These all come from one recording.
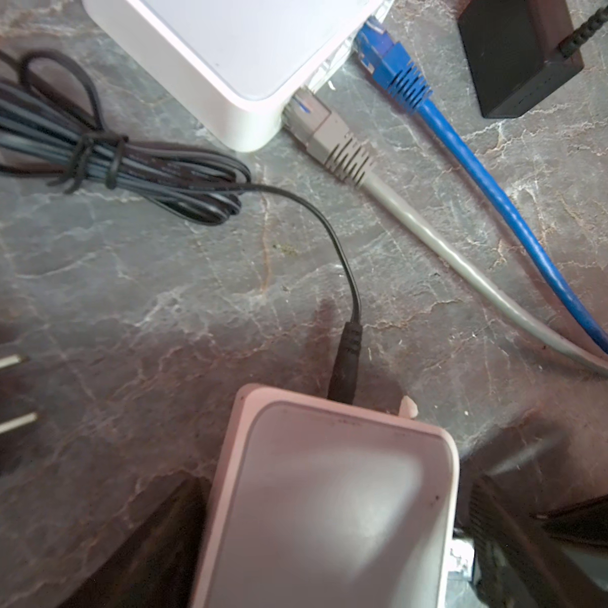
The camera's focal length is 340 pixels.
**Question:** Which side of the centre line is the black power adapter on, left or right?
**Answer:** right

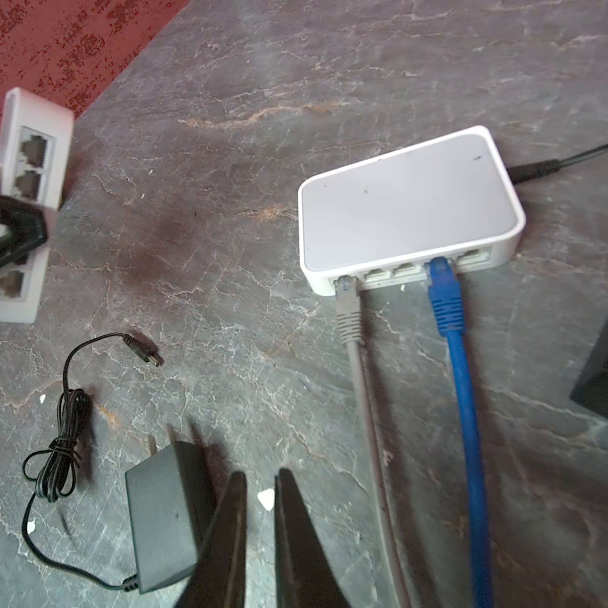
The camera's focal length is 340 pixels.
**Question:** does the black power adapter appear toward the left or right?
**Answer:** left

